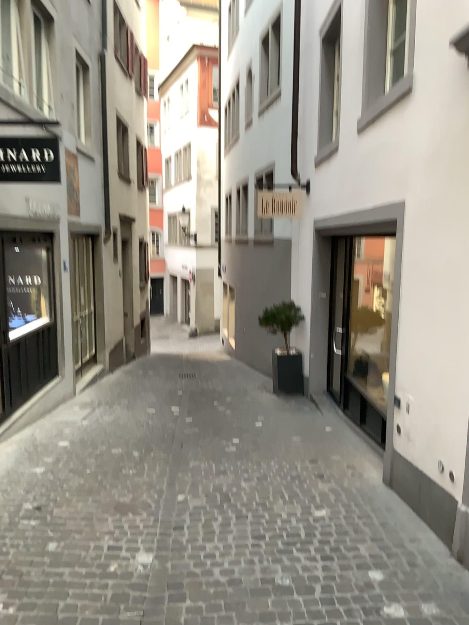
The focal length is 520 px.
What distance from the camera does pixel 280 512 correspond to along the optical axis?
3.66 m

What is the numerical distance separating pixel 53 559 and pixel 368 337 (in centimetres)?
308

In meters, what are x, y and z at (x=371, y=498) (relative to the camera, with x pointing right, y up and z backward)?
(1.00, -1.39, -3.87)

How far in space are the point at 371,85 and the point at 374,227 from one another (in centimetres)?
123

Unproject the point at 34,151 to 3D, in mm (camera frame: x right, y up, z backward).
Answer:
(-1712, 1355, -4445)

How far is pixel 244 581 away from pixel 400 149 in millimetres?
3102

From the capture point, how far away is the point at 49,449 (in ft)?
16.3

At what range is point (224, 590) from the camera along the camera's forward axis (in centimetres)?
274

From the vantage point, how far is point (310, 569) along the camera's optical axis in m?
2.94

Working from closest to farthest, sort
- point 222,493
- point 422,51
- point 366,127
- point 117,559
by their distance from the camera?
1. point 117,559
2. point 422,51
3. point 222,493
4. point 366,127

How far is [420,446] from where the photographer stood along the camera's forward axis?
359cm

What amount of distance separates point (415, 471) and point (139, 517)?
1937 millimetres

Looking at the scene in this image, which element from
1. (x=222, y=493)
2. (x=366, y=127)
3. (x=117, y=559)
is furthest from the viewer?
(x=366, y=127)

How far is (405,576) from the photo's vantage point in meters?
2.84

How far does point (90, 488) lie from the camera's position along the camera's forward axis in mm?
4102

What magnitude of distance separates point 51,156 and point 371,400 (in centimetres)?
356

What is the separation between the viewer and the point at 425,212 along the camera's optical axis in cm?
344

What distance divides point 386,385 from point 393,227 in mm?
1274

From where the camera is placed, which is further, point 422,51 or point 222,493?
point 222,493

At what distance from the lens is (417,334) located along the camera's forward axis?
3.64 m

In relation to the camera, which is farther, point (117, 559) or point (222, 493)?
point (222, 493)

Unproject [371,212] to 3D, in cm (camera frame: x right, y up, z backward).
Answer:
(115, 83, -444)
